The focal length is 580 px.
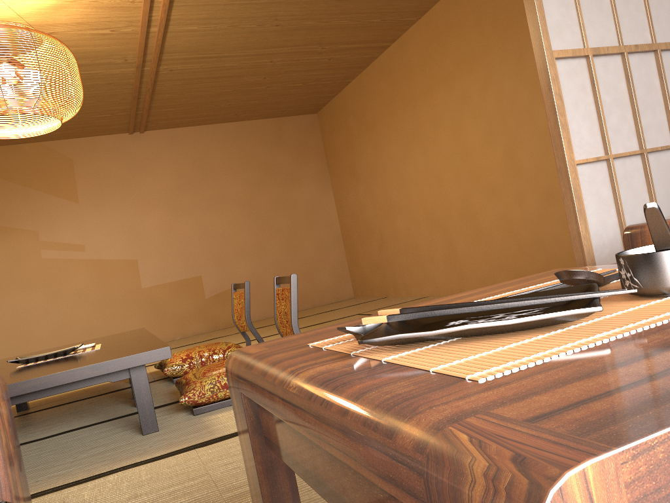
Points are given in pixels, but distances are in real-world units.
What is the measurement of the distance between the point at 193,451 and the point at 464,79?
3.76 metres

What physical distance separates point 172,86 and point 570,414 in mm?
5858

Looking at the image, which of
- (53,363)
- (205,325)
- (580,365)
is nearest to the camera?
(580,365)

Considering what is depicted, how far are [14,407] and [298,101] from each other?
4507 mm

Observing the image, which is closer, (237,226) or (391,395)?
(391,395)

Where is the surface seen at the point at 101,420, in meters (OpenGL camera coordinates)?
(-1.21, -0.81, -3.00)

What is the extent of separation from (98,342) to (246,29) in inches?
105

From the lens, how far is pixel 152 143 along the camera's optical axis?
6914 mm

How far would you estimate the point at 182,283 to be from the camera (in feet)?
22.8

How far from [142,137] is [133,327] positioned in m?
2.23

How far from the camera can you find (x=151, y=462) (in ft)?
6.74

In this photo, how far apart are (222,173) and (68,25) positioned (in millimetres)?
3290

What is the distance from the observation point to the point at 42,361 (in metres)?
2.97

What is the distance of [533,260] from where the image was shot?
14.4 feet

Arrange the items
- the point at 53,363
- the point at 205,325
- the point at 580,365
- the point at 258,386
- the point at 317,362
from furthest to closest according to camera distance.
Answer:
the point at 205,325, the point at 53,363, the point at 258,386, the point at 317,362, the point at 580,365

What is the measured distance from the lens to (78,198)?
6.58 m

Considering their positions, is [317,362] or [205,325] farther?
[205,325]

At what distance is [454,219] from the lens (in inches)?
206

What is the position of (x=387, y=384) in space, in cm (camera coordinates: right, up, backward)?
(3, -7, -36)

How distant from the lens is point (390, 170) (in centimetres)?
616

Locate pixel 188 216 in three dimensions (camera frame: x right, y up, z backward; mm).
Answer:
(-1775, 563, -7011)

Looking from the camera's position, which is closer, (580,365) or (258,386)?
(580,365)

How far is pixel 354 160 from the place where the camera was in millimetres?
6925
